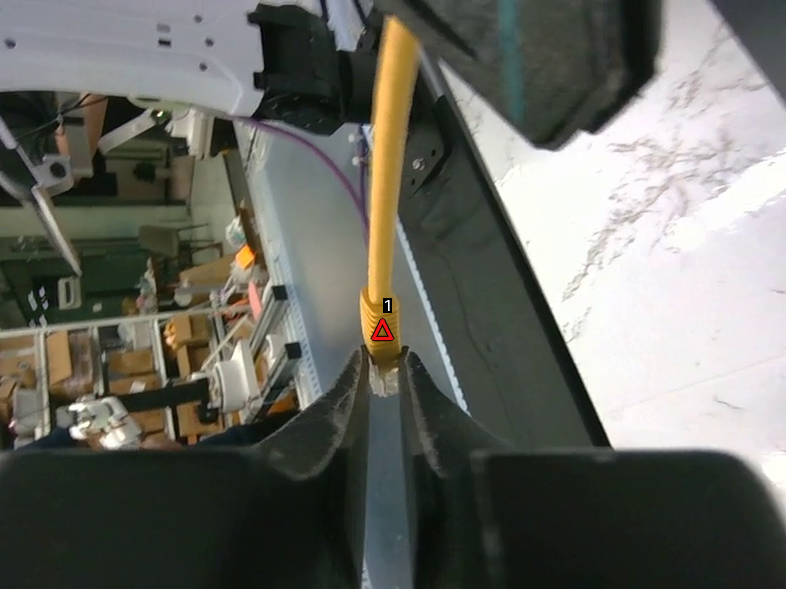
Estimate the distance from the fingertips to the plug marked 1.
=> 0.8 inches
